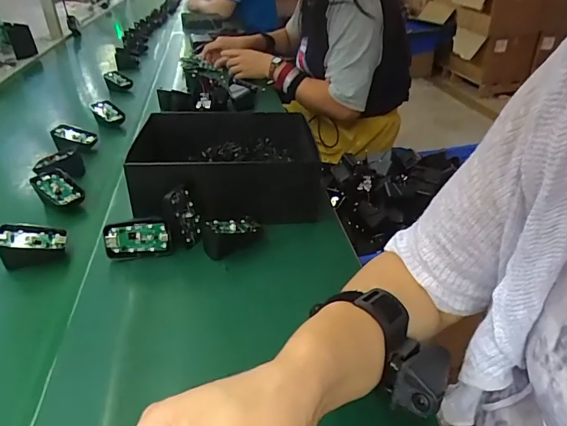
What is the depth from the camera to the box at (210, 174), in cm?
59.9
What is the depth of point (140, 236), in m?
0.482
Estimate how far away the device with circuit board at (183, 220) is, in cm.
51.0
